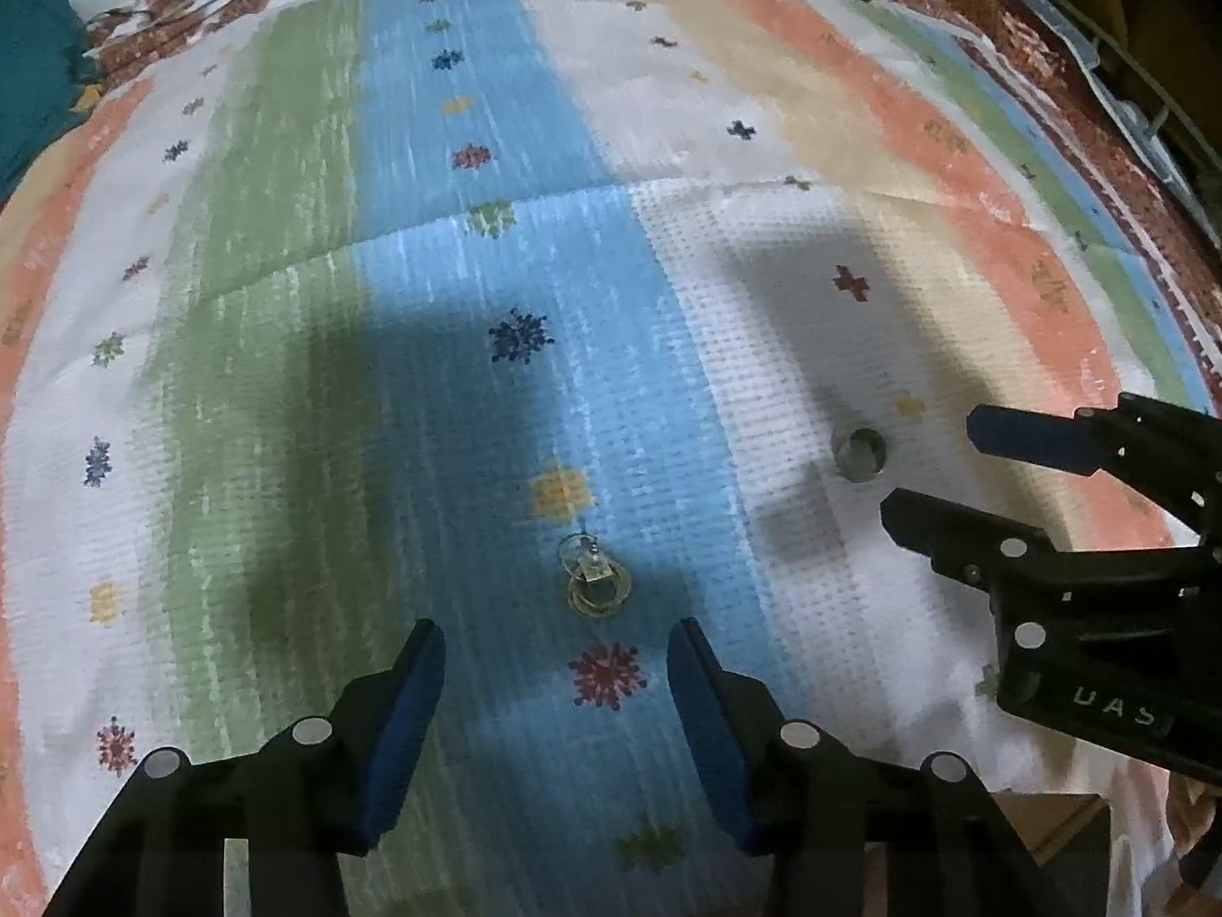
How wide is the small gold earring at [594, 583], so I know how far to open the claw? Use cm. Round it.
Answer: 2 centimetres
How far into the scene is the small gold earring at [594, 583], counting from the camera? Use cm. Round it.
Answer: 16 centimetres
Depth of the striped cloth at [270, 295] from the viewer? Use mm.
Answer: 187 millimetres
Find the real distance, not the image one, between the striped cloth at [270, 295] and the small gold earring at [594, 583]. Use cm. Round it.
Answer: 17 centimetres
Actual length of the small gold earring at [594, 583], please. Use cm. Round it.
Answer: 3 centimetres
